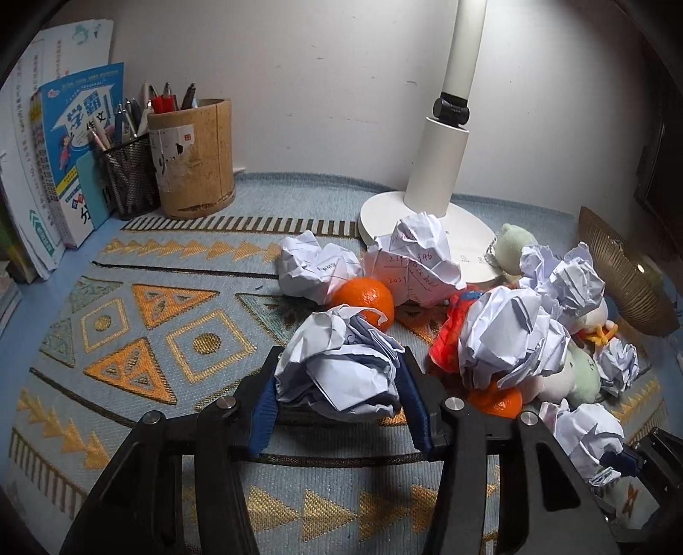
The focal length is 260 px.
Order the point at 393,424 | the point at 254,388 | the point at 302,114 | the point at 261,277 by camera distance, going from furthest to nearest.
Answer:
the point at 302,114 > the point at 261,277 > the point at 393,424 > the point at 254,388

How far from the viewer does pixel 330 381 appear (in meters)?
0.098

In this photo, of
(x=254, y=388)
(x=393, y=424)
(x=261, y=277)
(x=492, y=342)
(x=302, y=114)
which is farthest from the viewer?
(x=302, y=114)

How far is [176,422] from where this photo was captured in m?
0.066

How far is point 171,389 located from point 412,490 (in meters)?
0.186

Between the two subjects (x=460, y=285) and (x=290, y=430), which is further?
(x=460, y=285)

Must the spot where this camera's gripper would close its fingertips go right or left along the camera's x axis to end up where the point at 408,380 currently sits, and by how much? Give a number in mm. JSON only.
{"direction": "right", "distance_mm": 26}

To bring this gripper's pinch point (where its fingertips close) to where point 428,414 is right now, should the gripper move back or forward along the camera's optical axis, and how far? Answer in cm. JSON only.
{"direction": "back", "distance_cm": 5.6}

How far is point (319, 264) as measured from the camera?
214 millimetres

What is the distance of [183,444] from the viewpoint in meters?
0.060

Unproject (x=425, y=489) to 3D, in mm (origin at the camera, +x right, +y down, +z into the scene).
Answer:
(55, 135, 128)

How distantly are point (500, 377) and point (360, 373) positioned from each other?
0.098 meters

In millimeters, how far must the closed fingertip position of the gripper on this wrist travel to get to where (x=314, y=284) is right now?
78

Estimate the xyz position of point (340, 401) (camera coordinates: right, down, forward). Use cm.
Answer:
(-0.1, 4.5, 9.4)

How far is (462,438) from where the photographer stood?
0.060m

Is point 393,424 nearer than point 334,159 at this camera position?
Yes

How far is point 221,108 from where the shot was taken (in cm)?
25.5

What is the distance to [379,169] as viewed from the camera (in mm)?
411

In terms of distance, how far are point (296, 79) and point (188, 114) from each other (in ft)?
0.566

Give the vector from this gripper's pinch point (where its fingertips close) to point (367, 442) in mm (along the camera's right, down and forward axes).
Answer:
(17, 71, 23)

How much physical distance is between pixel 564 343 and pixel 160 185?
0.475 metres

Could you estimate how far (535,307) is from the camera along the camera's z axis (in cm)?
12.3

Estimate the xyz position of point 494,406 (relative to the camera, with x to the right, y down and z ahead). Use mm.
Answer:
(95, 76, 132)

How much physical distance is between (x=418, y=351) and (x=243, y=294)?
0.550 feet

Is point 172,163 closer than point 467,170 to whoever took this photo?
Yes

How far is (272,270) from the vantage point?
26.6cm

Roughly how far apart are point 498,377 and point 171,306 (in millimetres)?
274
